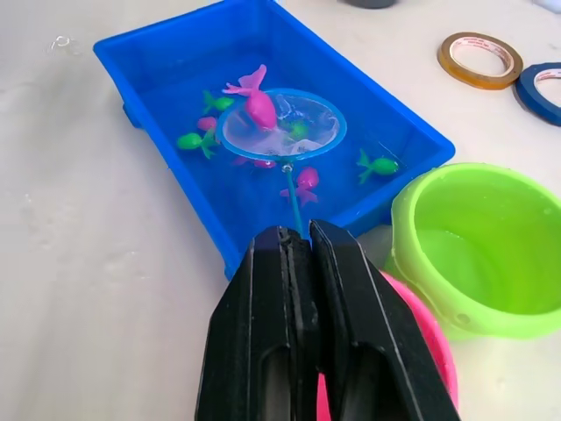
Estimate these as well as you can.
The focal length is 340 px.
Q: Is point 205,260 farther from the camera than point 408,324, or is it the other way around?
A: point 205,260
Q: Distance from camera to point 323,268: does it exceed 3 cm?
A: yep
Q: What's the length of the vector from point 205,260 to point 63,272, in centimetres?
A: about 11.9 cm
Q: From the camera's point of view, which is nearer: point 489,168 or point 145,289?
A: point 489,168
